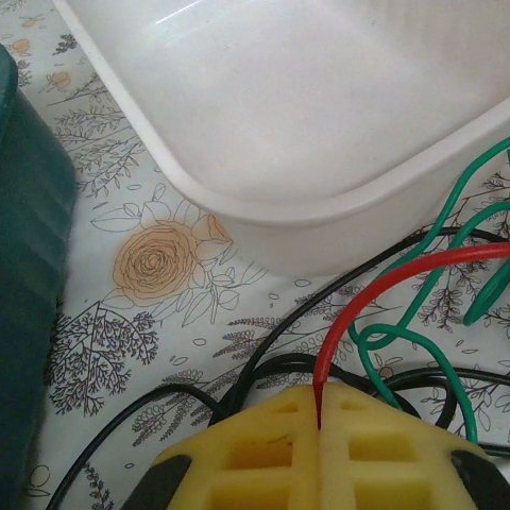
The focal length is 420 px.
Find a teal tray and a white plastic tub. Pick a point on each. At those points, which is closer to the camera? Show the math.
Teal tray: at (22, 180), depth ≈ 15.8 cm
White plastic tub: at (320, 122), depth ≈ 21.4 cm
Comparison: 15.8 < 21.4
Closer: teal tray
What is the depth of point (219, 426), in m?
0.073
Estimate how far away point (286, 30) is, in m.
0.254
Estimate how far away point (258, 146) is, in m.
0.211
